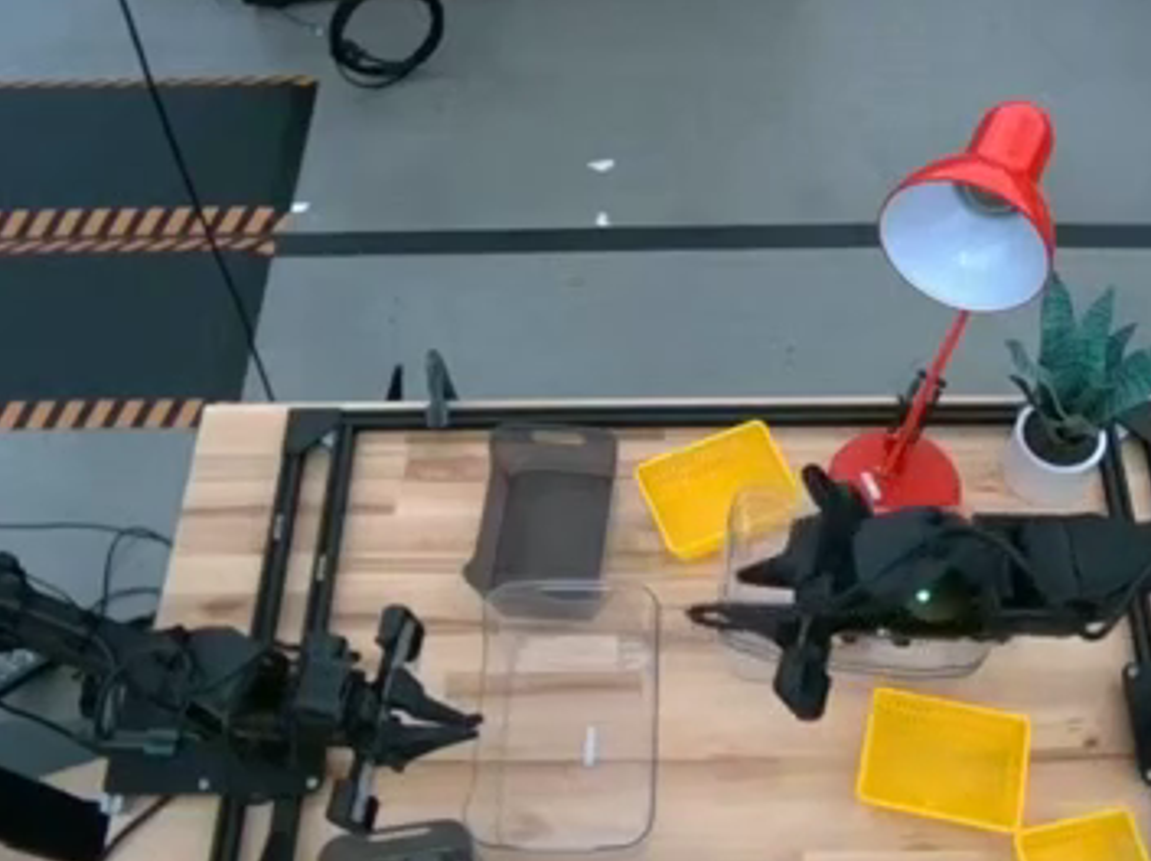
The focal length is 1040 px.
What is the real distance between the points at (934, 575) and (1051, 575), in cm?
9.2
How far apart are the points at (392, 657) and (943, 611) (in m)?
0.46
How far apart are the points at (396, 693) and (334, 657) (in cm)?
6.0
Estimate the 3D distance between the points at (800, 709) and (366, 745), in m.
0.34
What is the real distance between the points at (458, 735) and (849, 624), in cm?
32.4
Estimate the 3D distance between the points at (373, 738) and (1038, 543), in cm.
52.1
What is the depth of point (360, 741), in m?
0.81
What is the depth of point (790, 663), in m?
0.72
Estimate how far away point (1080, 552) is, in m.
0.68
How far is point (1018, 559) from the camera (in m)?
0.69
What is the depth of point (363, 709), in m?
0.84
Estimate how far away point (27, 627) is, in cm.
85.1
